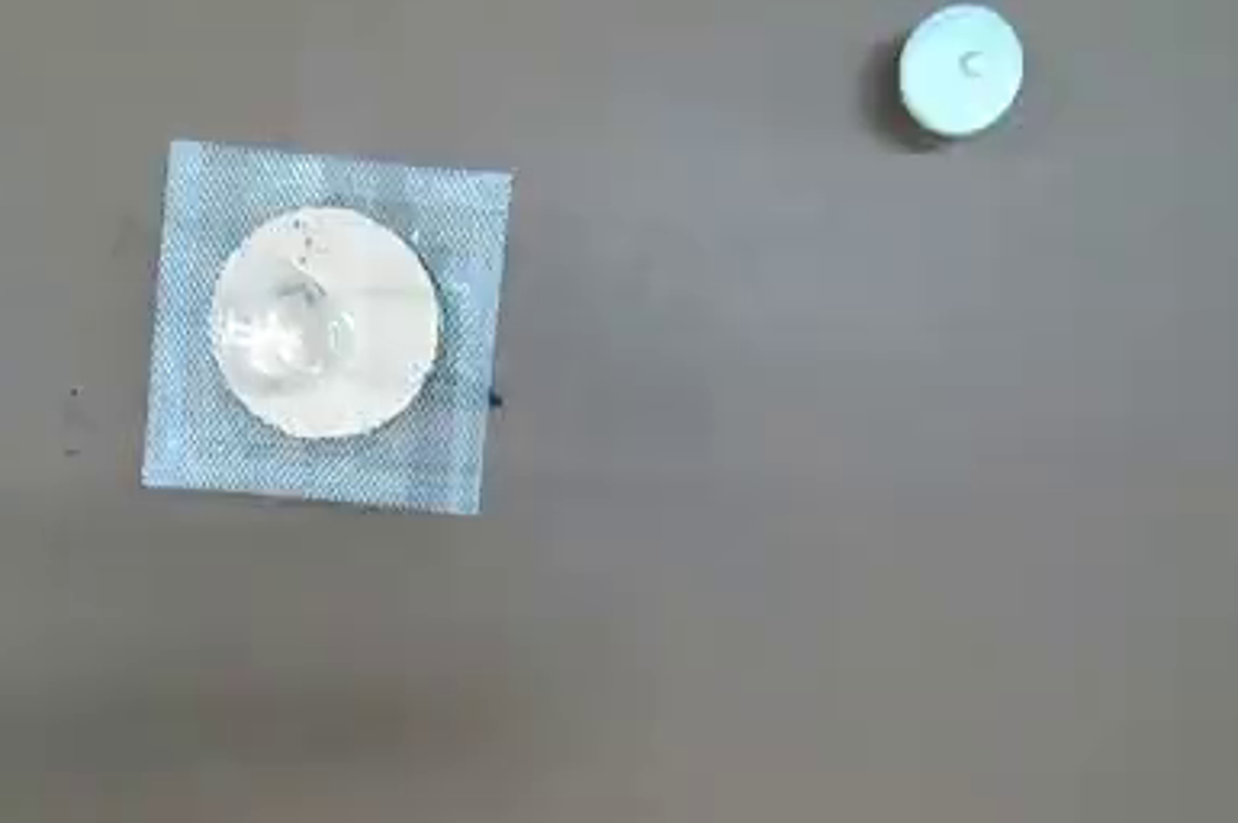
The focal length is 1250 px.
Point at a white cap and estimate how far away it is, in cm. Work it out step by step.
Location: (963, 59)
Endpoints: (961, 4), (961, 136)
Apparent span = 136 - 4 = 132 px
Real span ≈ 5.3 cm
Depth = focal length × real span / apparent span = 1250 × 5.3 / 132 = 50.2 cm
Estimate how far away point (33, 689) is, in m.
0.61
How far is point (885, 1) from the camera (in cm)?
55.2
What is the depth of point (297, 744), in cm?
61.5
